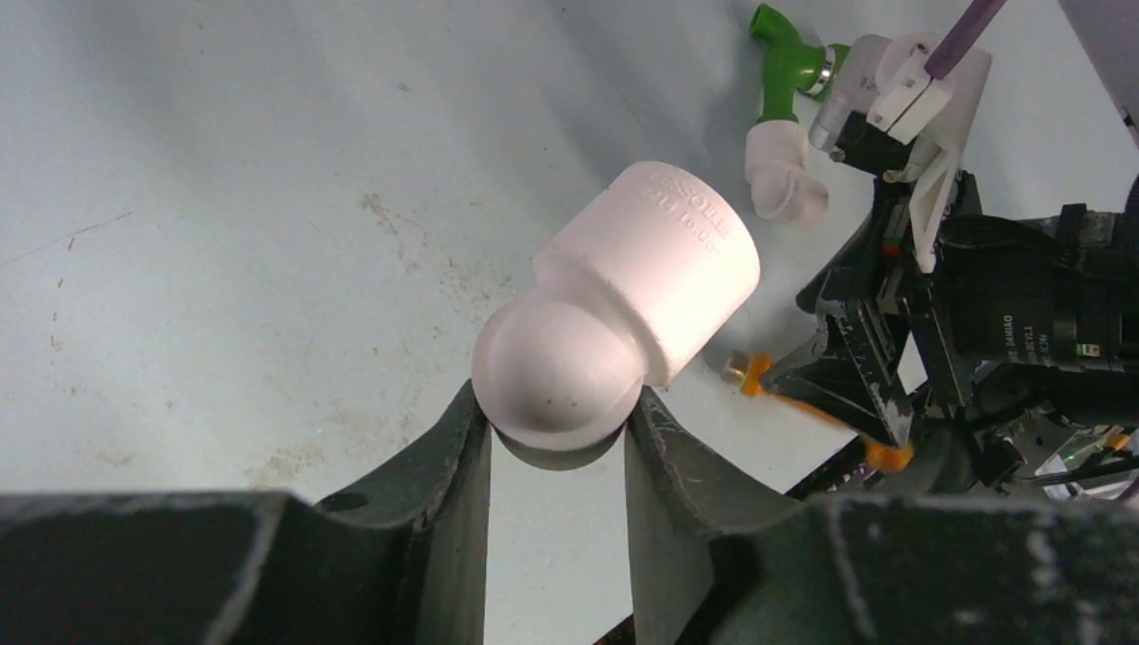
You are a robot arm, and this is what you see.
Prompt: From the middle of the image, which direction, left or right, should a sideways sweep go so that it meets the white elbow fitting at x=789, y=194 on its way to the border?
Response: Right.

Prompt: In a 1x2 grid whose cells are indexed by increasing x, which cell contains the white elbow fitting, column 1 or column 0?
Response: Column 1.

